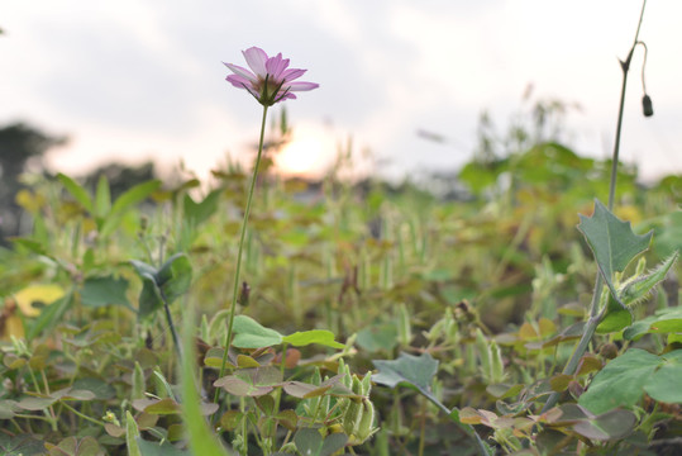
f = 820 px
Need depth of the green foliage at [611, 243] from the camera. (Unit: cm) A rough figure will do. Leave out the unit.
33
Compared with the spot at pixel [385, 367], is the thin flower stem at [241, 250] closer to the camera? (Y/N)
Y.
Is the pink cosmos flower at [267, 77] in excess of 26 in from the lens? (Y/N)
N.
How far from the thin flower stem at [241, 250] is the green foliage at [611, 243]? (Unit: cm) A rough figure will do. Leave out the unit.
15
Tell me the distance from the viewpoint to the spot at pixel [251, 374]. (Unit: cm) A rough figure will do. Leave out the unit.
33
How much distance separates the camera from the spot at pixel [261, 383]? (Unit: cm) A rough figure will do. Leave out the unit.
32
